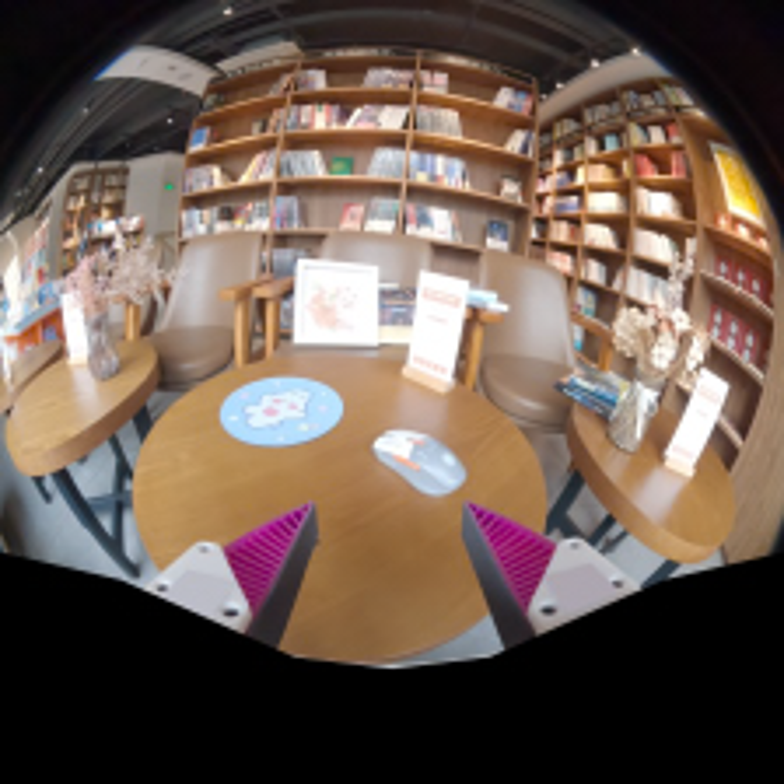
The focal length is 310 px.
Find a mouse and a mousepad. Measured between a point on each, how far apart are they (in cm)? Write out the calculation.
Mouse: at (421, 460), depth ≈ 35.8 cm
Mousepad: at (271, 411), depth ≈ 46.1 cm
Offset in the image plane ≈ 23.3 cm
Depth offset = 46.1 - 35.8 = 10.3 cm
Distance = sqrt(offset in the image plane^2 + depth offset^2) = sqrt(23.3^2 + 10.3^2) = 25.5 cm
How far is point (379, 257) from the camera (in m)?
1.118
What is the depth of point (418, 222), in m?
1.758
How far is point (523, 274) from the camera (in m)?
1.143
